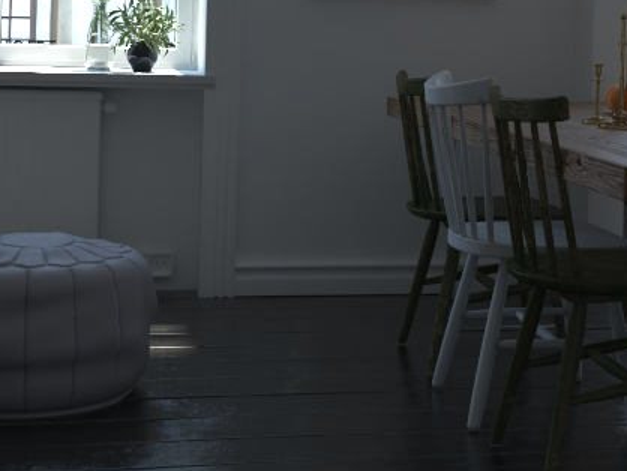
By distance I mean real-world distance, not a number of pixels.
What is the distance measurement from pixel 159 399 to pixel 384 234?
1515 mm

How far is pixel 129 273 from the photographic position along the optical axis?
133 inches

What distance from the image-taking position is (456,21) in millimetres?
4672

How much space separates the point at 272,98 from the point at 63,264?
1520 millimetres

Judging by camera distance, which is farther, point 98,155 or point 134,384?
point 98,155

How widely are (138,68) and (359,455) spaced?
6.88 ft

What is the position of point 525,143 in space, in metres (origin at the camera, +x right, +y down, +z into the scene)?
(0.47, -0.20, 2.90)

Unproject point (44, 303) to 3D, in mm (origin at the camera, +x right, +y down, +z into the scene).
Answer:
(-632, 154, 3224)

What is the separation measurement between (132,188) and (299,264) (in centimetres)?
64

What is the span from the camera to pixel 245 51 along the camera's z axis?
4.59m

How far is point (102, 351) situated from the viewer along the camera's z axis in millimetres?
3291

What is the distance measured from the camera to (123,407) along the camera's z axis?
338cm

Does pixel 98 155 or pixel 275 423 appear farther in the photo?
pixel 98 155

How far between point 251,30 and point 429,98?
1.47m

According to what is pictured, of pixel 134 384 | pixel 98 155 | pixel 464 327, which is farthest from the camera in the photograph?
pixel 98 155

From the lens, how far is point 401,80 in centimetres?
372

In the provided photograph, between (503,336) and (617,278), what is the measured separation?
1.43 m

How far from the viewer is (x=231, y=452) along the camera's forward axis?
304 cm

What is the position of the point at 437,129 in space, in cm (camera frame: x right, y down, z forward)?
(31, -26, 327)

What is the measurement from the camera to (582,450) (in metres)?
3.08

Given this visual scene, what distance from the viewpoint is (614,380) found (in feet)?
12.1

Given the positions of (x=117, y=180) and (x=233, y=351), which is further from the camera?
(x=117, y=180)

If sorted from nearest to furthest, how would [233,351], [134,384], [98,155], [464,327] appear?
[134,384], [233,351], [464,327], [98,155]
